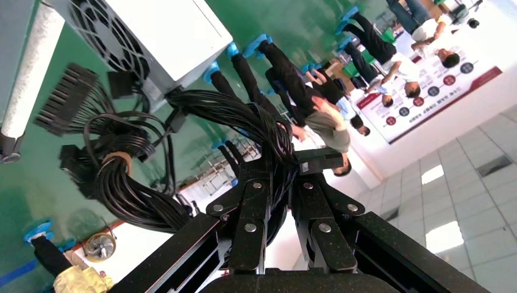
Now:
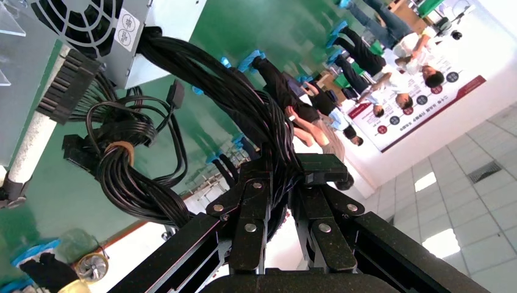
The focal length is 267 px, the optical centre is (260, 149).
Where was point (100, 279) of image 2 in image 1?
[108, 258]
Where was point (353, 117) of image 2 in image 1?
[361, 107]
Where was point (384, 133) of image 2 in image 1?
[392, 125]
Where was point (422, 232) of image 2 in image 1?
[426, 224]
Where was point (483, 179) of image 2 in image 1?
[492, 173]
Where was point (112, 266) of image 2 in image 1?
[119, 246]
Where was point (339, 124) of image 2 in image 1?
[346, 113]
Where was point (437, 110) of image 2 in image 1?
[449, 102]
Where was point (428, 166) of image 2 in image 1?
[436, 159]
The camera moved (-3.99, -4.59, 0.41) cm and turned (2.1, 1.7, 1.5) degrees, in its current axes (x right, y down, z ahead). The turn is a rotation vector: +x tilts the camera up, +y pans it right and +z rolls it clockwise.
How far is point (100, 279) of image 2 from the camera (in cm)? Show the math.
Match in image 1: (108, 258)
Lens distortion: small
With the camera's turn undone = (108, 258) rotated by (-2.1, -1.7, -1.5) degrees = (98, 276)
Parallax in y = 276 − 279 = -3 px, too small to triangulate
Depth ≈ 375.2 cm
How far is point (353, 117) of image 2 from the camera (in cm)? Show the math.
Match in image 1: (361, 107)
Lens distortion: small
With the camera's turn undone = (361, 107) rotated by (-2.1, -1.7, -1.5) degrees = (351, 115)
Parallax in x = 351 − 353 = -2 px, too small to triangulate
Depth ≈ 645.6 cm
